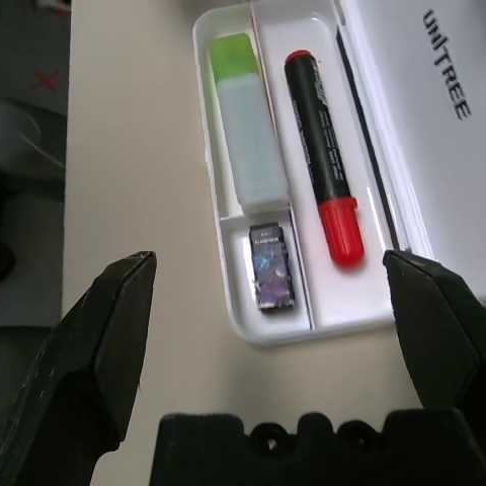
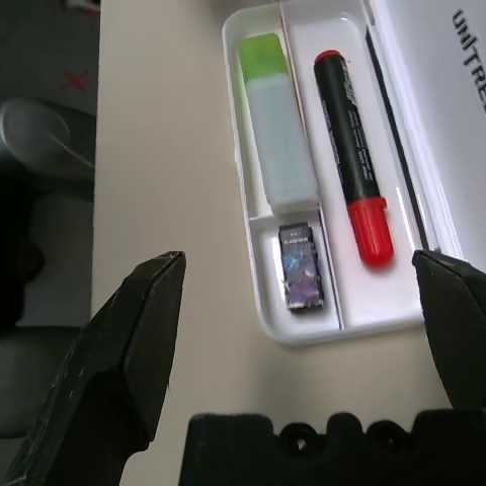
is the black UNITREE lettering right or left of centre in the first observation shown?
right

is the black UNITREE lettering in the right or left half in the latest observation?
right

